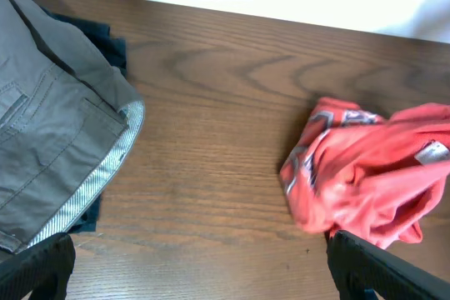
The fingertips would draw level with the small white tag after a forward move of 0.213 m.
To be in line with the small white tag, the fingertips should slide 0.277 m to the right.
